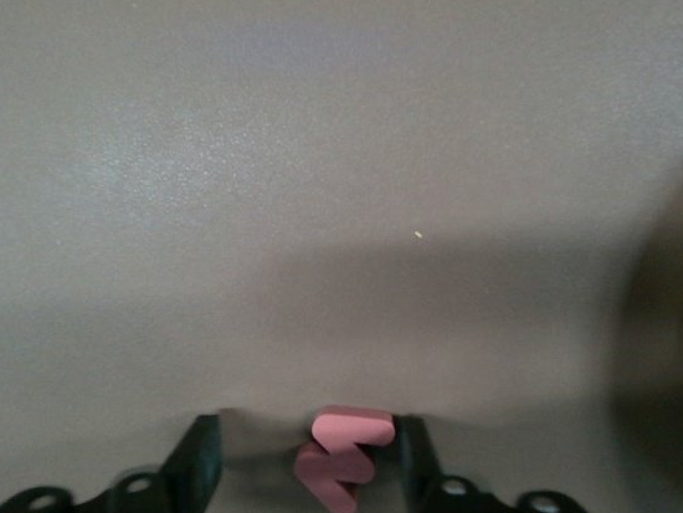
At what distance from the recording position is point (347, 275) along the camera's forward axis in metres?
0.151

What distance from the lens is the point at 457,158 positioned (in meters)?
0.146

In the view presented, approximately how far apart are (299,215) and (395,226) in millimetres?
30

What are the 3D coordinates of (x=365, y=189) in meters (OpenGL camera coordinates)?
(0.007, 0.021, -0.149)

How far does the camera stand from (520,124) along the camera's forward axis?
0.144 meters

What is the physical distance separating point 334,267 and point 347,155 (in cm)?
3.5

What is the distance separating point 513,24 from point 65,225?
15.4 cm

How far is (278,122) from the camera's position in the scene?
5.88 inches

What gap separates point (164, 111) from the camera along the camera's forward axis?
15.2cm

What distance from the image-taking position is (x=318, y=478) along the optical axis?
14.9 centimetres

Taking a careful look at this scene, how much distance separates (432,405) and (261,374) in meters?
0.056

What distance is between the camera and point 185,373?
0.158 meters

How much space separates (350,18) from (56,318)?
0.136 m

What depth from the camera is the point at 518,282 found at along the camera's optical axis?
5.79 inches

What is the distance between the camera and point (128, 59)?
0.152 meters

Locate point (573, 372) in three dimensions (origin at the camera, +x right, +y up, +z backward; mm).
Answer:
(72, -36, -147)

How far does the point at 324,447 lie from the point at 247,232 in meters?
0.072

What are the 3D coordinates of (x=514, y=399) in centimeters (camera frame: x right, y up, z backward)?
(5.5, -4.5, -15.0)
